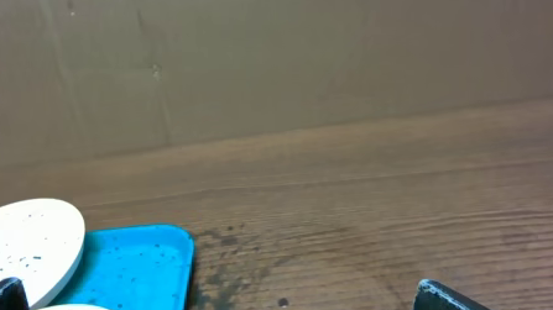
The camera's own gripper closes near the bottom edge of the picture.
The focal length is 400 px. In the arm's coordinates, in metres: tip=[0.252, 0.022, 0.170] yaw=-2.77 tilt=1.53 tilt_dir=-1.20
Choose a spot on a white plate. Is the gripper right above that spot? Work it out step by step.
White plate: pixel (21, 242)
Spot straight below the gripper: below the image
Gap right in the image ≈ -0.249 m
Gap up in the image ≈ 0.277 m
Image right, in the arm's axes = (cos(yaw), sin(yaw)) = (cos(-2.77), sin(-2.77)) = (-0.932, -0.363)
Image up, in the arm's axes = (-sin(yaw), cos(yaw)) = (0.363, -0.932)
Move = gap right × image right + gap up × image up = -0.249 × (-0.932, -0.363) + 0.277 × (0.363, -0.932) = (0.333, -0.168) m
Goal = tip + move = (0.252, 0.022) + (0.333, -0.168) = (0.585, -0.146) m
Distance to move = √(0.333² + (-0.168)²) = 0.373 m
Lined up (within 0.02 m)? 0.373 ≥ 0.02, so no
